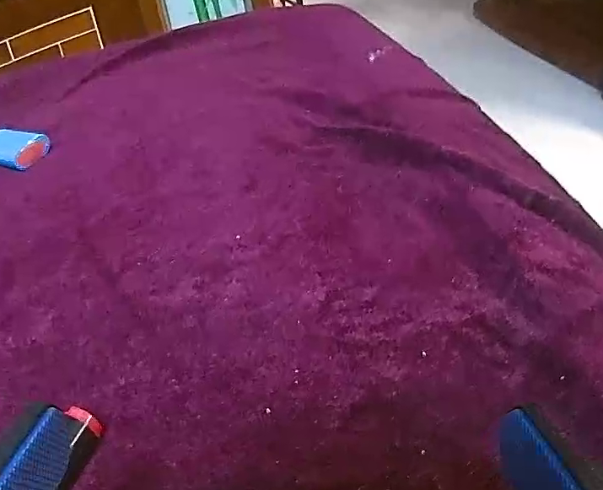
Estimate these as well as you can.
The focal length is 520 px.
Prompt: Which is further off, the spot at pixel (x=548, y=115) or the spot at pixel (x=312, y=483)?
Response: spot at pixel (x=548, y=115)

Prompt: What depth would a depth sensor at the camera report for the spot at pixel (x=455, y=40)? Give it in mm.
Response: 2534

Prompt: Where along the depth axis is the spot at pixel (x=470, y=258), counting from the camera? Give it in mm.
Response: 217

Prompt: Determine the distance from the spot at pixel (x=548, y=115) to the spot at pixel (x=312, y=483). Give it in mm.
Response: 2050

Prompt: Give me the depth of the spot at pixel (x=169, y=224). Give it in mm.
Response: 269

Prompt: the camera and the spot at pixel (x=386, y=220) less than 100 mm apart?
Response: nope

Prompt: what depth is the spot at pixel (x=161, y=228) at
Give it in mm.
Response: 267

